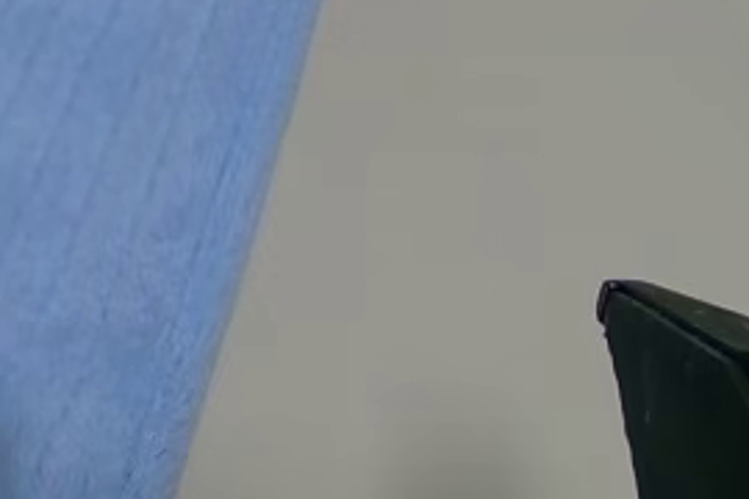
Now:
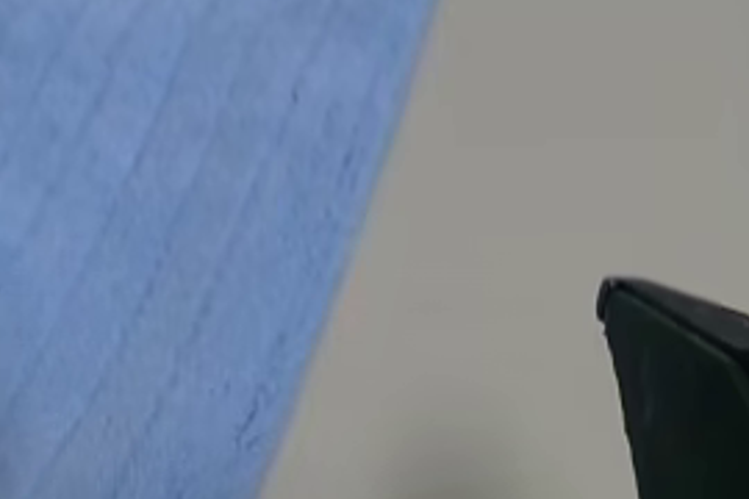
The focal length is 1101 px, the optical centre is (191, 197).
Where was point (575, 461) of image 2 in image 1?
[464, 468]
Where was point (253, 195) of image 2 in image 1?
[151, 225]
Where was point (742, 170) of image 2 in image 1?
[628, 163]
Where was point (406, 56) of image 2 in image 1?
[300, 73]
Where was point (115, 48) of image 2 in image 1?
[16, 87]
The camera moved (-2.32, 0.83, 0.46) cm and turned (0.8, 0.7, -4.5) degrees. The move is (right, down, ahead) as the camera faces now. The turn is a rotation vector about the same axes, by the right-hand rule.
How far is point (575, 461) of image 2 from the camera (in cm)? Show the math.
In image 1: (464, 468)
Lens distortion: small
With the camera's turn undone = (464, 468) rotated by (-0.8, -0.7, 4.5) degrees = (428, 504)
Shift in x = 428 - 575 = -147 px
Pixels from centre = 428 - 191 = 237 px
Depth = (focal length · move right - pixels from centre · move ahead) / shift = (1101 · (-2.32) - 237 · 0.46) / (-147) = (-2554.32 - 109.02) / (-147) = -2663.34 / (-147) = 18.1 cm
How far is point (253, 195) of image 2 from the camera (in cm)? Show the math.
In image 1: (151, 225)
Lens distortion: small
With the camera's turn undone = (151, 225) rotated by (-0.8, -0.7, 4.5) degrees = (135, 237)
Shift in x = 135 - 253 = -118 px
Pixels from centre = 135 - 191 = -56 px
Depth = (focal length · move right - pixels from centre · move ahead) / shift = (1101 · (-2.32) - (-56) · 0.46) / (-118) = (-2554.32 - (-25.76)) / (-118) = -2528.56 / (-118) = 21.4 cm
